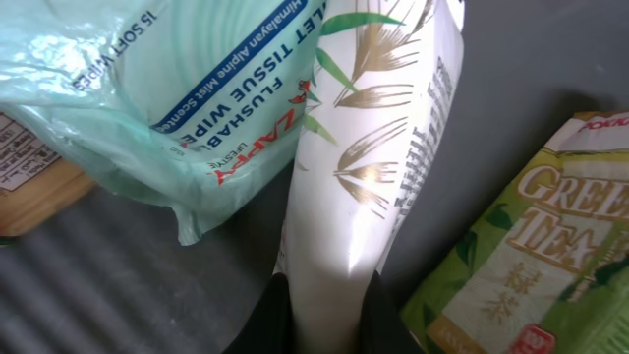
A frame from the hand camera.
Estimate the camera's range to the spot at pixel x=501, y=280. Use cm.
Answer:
Close to 10 cm.
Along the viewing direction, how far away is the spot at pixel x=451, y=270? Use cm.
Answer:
12 cm.
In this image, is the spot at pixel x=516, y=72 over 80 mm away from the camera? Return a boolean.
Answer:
true
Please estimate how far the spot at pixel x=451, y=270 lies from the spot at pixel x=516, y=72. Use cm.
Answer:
I'd say 8 cm.
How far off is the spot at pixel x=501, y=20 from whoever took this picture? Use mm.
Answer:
Maybe 122 mm.
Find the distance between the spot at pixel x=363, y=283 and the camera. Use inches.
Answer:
3 in or so.
